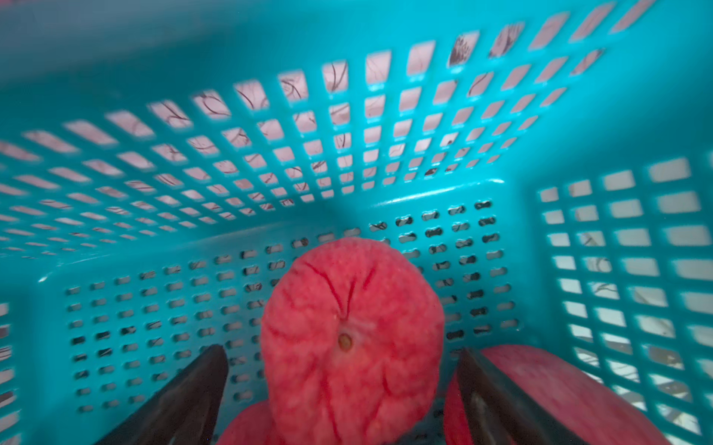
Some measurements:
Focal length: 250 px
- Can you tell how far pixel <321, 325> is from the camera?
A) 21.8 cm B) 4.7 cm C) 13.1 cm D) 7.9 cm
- D)
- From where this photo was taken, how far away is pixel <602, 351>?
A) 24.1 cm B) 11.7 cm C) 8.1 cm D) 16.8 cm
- B)
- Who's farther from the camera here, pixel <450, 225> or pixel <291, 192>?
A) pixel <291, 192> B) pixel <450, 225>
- B)
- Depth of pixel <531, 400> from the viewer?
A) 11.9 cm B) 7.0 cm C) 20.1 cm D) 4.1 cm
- B)
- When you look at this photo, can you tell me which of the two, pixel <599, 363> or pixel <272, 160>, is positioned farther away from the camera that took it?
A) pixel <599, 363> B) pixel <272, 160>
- A)
